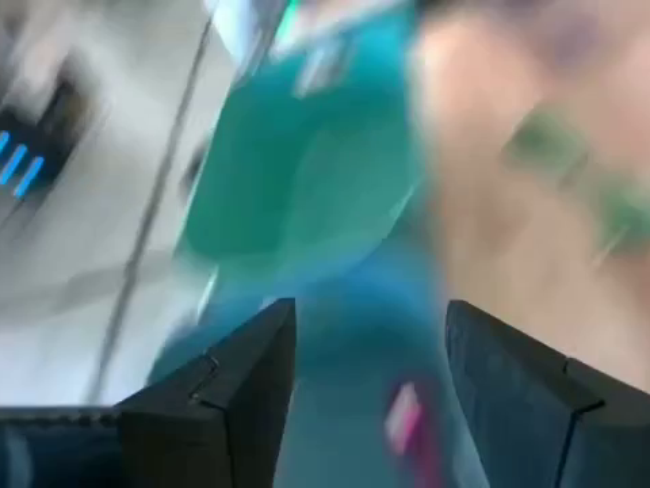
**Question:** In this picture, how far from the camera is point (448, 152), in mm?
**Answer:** 443 mm

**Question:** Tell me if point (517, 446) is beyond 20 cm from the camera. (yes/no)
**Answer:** no

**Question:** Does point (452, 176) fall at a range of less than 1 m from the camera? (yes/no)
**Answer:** yes

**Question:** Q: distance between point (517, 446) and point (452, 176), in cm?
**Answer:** 37.5 cm

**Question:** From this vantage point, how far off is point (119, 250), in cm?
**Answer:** 232.6 cm

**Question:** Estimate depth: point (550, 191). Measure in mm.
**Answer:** 362 mm

